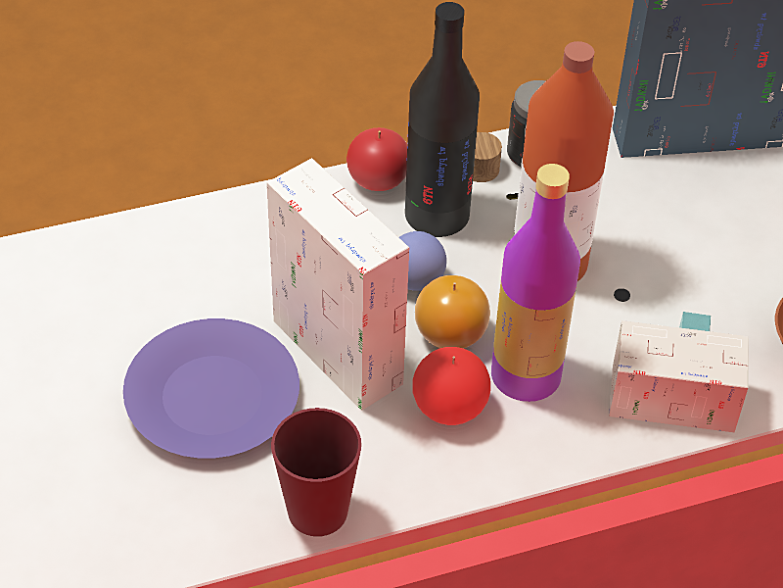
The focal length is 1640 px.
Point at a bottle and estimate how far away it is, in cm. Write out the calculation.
Pixel: (536, 296)
Edges: (501, 276), (575, 288)
Size in pixels = sqrt((575 - 501)**2 + (288 - 276)**2) = 75 px
Actual size ~ 7.4 cm
Depth = focal length * actual size / size in pixels = 1640 * 7.4 / 75 = 161.8 cm
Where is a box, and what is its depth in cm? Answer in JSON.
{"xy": [338, 282], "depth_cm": 161.6}
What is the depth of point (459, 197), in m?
1.851
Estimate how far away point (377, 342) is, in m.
1.658
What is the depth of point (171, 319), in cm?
180.1
